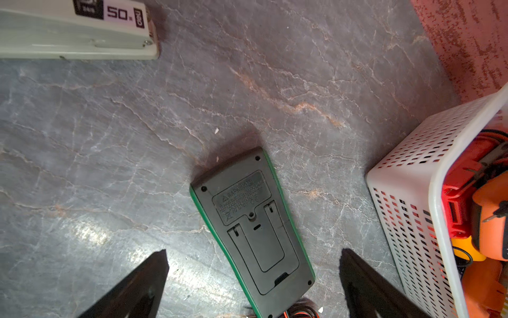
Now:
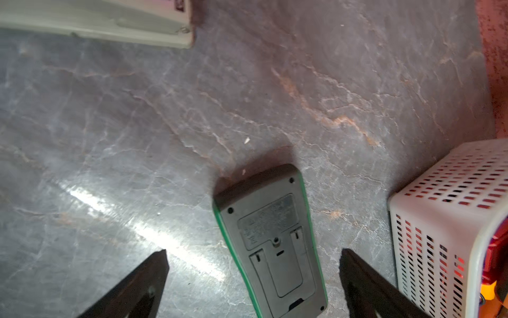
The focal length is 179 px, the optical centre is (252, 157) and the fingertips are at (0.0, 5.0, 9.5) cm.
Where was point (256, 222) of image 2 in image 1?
[229, 198]
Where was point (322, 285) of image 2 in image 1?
[306, 258]
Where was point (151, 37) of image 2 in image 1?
[123, 53]
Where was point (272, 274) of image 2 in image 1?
[252, 248]
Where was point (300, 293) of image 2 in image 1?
[283, 267]
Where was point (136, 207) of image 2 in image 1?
[122, 197]
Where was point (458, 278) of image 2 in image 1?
[432, 233]
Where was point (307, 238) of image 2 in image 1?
[282, 212]
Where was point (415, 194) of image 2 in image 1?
[386, 165]
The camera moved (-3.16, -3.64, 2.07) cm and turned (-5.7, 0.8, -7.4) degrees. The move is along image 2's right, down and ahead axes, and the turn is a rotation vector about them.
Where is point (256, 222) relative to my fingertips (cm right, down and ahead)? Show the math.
In image 1: (229, 198)
Lens distortion: small
Corrected for the turn = (229, 198) rotated by (5.7, -0.8, 7.4) degrees = (223, 176)
Disparity in y = 176 - 222 = -46 px
Pixels from centre = 176 - 157 = 19 px
Depth = (focal length · move down - pixels from centre · move ahead) / disparity = (179 · (-3.64) - 19 · 2.07) / (-46) = (-651.56 - 39.33) / (-46) = -690.89 / (-46) = 15.0 cm
Right of the camera ≈ 0.3 cm
Down from the camera ≈ 5.1 cm
From the fingertips = (right, down, depth) - fingertips = (0.3, 5.1, 15.0) - (0.0, 5.0, 9.5) = (0.3, 0.1, 5.5) cm
Would the fingertips close on that exact spot? no
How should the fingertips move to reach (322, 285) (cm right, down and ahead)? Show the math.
In image 1: (306, 258)
Lens distortion: small
Corrected for the turn = (306, 258) rotated by (5.7, -0.8, 7.4) degrees = (289, 241)
Disparity in y = 241 - 285 = -44 px
Pixels from centre = 241 - 157 = 84 px
Depth = (focal length · move down - pixels from centre · move ahead) / disparity = (179 · (-3.64) - 84 · 2.07) / (-44) = (-651.56 - 173.88) / (-44) = -825.44 / (-44) = 18.8 cm
Right of the camera ≈ 7.5 cm
Down from the camera ≈ 12.6 cm
From the fingertips = (right, down, depth) - fingertips = (7.5, 12.6, 18.8) - (0.0, 5.0, 9.5) = (7.5, 7.6, 9.3) cm
Would the fingertips close on that exact spot? no
